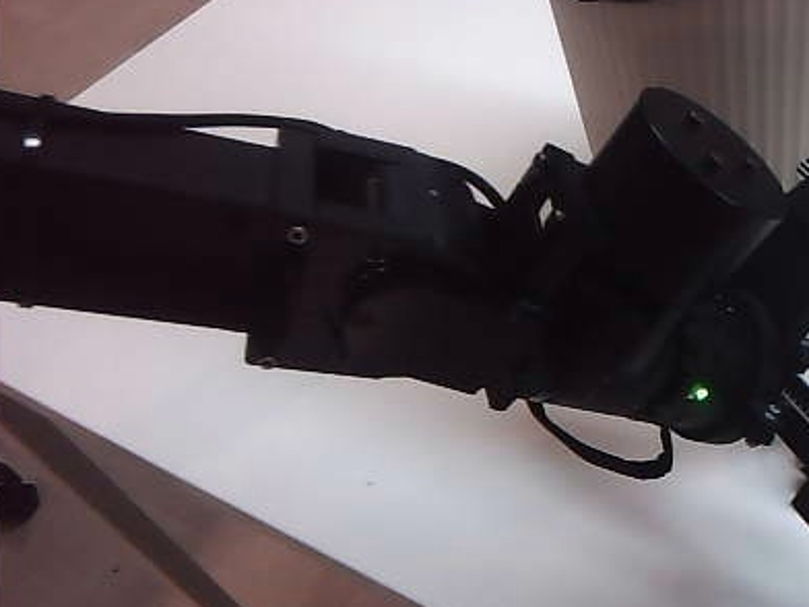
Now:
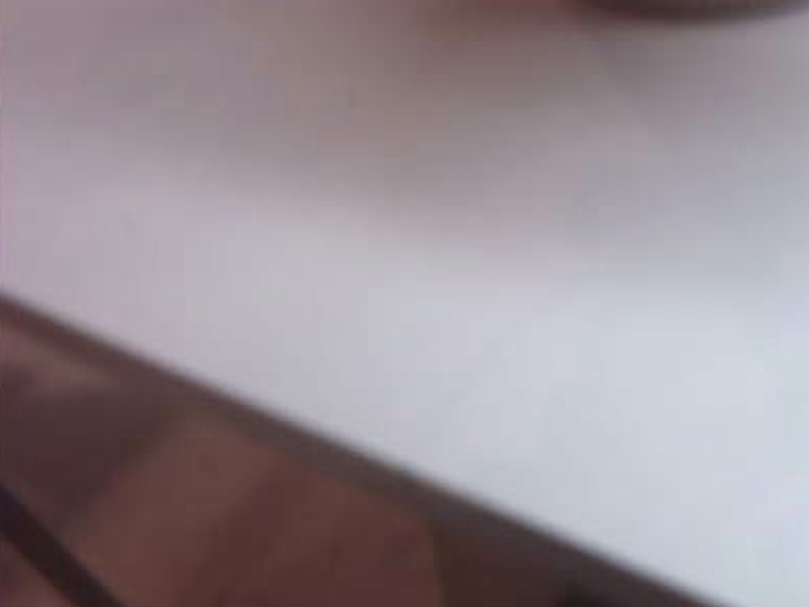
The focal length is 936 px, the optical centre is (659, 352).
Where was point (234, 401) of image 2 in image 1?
out of view
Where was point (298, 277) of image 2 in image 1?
[490, 537]
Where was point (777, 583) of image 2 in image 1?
out of view
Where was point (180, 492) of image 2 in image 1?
hidden
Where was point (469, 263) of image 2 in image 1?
[595, 528]
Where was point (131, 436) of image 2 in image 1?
hidden
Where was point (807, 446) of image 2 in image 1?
out of view
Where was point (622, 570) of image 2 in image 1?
out of view
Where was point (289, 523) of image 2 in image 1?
hidden
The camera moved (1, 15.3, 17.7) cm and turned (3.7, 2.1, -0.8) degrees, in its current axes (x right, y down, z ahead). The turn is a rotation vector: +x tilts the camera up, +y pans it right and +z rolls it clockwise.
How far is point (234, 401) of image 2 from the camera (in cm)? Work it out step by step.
Same point in image 1: out of view, so can't triangulate
Estimated depth: about 27.4 cm
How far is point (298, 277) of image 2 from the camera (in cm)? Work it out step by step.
Same point in image 1: (490, 537)
Lens distortion: small
Corrected for the turn = (490, 537) rotated by (-3.7, -2.1, 0.8) degrees = (448, 600)
Shift in y = 600 - 277 = 323 px
Pixels from centre = 600 - 352 = 248 px
Depth = (focal length * move down - pixels from centre * move ahead) / shift = (936 * 15.3 - 248 * 17.7) / 323 = (14320.8 - 4389.6) / 323 = 9931.2 / 323 = 30.7 cm
